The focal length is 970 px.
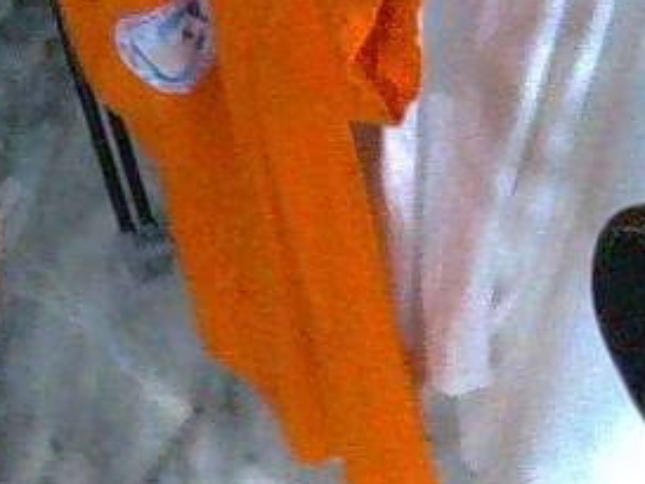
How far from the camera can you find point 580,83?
48.8 centimetres

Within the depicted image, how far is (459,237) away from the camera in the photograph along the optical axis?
59.3 cm

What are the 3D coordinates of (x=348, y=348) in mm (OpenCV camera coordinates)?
(14, 63, 589)

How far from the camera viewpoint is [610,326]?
104mm

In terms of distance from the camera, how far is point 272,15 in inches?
17.50

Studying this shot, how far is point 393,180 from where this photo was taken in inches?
23.57

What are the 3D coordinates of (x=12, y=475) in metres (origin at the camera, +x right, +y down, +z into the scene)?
(-0.313, 0.235, 0.963)

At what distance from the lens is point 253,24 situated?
1.515 feet

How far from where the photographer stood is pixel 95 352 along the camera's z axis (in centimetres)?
105.2

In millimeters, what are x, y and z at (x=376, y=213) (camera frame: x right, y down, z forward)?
(33, -18, 618)

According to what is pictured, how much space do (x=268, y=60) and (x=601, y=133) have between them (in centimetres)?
17.0

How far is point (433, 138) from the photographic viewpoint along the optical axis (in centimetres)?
58.4

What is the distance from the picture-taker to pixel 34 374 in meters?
1.041
